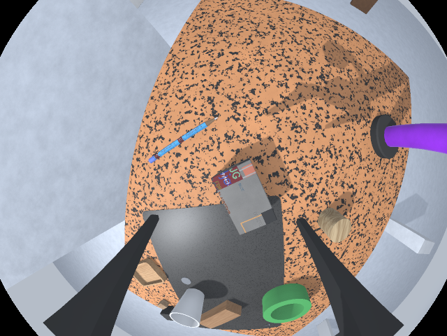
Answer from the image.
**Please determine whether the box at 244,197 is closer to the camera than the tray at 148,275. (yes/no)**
Yes.

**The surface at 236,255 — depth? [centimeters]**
26.5

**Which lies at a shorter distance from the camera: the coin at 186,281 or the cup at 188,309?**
cup

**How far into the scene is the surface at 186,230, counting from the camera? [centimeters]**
27.4

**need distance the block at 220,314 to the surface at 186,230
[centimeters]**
24.5

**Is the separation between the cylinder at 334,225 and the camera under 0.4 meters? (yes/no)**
Yes.

